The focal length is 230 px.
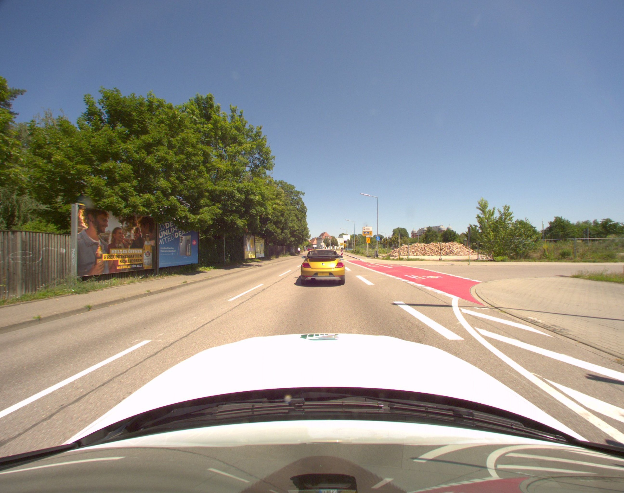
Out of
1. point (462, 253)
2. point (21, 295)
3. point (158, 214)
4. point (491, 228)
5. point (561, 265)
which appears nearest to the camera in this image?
point (21, 295)

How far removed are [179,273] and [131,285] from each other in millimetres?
4170

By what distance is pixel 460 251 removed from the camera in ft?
130

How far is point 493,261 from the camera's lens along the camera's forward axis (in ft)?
74.8

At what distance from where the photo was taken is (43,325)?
5.13 m

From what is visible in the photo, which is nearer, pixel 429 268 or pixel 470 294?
pixel 470 294

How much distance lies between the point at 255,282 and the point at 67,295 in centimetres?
618

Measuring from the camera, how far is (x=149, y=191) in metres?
10.6

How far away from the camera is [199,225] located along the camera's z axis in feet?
38.6

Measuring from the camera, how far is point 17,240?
691cm

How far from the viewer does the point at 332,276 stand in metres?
8.47

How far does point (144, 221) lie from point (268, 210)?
8.40 m

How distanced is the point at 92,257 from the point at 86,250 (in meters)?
0.38

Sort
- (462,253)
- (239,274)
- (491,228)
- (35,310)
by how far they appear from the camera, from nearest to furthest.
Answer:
(35,310), (239,274), (491,228), (462,253)

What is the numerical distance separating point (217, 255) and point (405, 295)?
1517 cm

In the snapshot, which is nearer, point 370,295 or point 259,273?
point 370,295

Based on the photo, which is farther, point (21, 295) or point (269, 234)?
point (269, 234)

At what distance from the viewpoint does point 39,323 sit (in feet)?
16.8

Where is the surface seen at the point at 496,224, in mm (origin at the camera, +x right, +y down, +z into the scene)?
(18846, -2173, 24493)

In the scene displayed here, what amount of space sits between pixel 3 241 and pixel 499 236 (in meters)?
32.3

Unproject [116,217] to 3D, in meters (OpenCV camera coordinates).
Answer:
(-8.21, -1.11, 9.57)

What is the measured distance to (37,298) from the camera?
6836 millimetres

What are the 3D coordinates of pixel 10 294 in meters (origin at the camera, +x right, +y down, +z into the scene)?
(-8.60, 1.37, 6.56)
